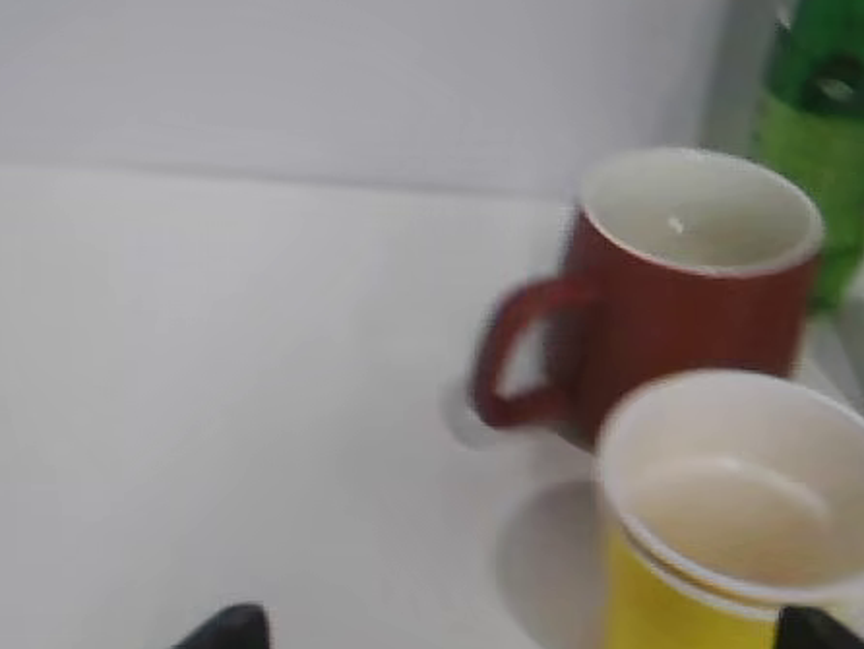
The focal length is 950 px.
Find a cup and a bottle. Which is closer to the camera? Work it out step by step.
Cup: pixel (665, 301), depth ≈ 29.3 cm
Bottle: pixel (859, 49), depth ≈ 32.6 cm
Depths: 29.3 < 32.6
Answer: cup
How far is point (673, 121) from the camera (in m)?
0.452
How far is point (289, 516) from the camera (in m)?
0.310
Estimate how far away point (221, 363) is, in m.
0.367
